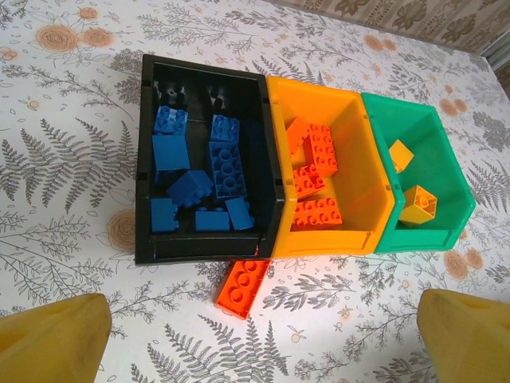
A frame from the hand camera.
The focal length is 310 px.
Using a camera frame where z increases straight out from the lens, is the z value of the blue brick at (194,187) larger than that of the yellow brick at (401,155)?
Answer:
no
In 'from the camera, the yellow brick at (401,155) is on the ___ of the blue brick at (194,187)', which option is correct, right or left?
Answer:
right
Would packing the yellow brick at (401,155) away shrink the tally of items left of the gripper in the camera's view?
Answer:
no
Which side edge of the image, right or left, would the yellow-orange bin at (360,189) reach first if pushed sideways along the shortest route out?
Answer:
right
